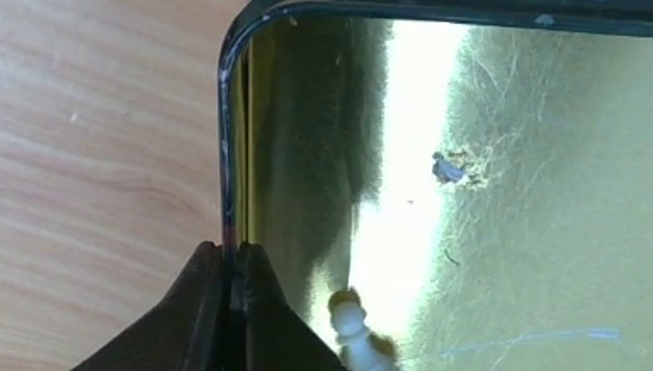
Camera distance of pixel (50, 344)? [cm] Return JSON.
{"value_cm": 18.6}
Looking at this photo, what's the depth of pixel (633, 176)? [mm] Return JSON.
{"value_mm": 171}
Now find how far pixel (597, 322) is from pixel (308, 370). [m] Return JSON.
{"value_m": 0.125}
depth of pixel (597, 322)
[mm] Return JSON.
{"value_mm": 187}
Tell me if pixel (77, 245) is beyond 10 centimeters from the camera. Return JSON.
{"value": true}
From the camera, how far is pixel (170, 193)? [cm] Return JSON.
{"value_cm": 17.2}
